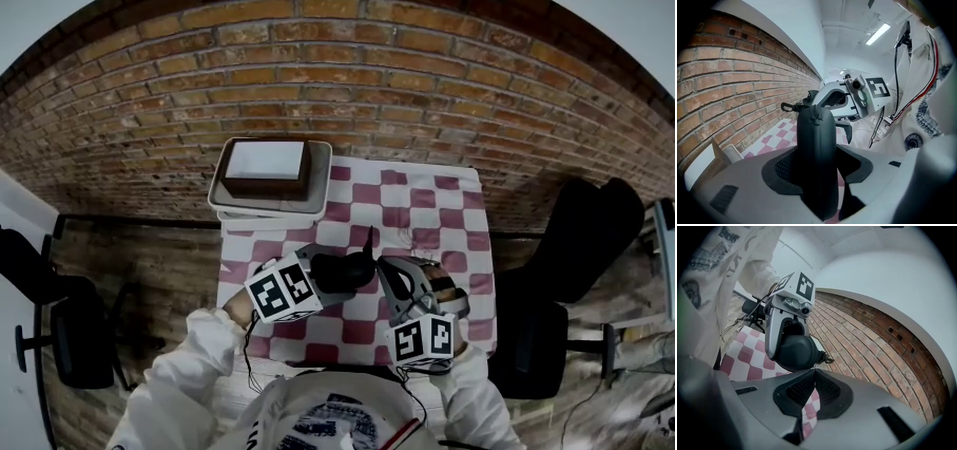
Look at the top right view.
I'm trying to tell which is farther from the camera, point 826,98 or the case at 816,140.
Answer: point 826,98
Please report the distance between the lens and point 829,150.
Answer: Its depth is about 3.0 in.
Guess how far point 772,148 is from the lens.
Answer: I'd say 12.6 in.
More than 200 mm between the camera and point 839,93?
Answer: No.
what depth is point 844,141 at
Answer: Around 16.8 in.
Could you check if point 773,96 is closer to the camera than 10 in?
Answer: No.
